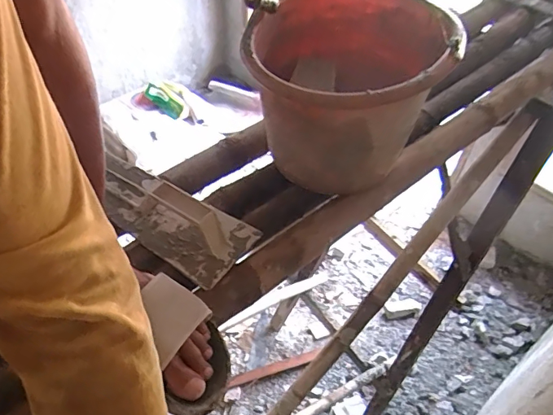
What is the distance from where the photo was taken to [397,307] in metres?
2.516

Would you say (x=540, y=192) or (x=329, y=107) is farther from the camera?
(x=540, y=192)

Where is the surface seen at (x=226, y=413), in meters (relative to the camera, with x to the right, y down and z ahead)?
(-0.240, 0.987, 2.089)

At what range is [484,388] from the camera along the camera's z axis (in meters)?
2.192

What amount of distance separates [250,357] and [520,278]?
154.3 cm

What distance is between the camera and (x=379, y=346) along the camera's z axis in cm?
232.5

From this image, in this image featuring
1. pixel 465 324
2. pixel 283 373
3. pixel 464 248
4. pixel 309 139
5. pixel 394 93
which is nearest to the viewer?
pixel 394 93

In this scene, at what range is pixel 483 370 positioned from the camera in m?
2.269

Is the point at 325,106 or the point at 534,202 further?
the point at 534,202

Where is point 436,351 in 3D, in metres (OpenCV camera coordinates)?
(0.808, 0.737, 2.333)

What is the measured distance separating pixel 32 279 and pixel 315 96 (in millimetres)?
378

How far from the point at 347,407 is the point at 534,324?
42.42 inches

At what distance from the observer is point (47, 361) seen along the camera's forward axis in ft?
0.741

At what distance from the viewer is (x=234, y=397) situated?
2138mm

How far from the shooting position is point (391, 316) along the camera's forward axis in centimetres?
246.2

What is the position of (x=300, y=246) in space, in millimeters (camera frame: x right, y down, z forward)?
(31, 53, 602)

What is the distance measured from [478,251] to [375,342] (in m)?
1.209

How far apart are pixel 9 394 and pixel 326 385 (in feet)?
6.362

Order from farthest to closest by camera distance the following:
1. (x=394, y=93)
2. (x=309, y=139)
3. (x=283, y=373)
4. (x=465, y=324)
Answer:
(x=465, y=324) → (x=283, y=373) → (x=309, y=139) → (x=394, y=93)

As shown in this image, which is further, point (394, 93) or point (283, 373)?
point (283, 373)

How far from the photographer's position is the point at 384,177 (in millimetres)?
667

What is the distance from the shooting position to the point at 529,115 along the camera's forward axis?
3.516ft

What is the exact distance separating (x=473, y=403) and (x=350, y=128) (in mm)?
2048
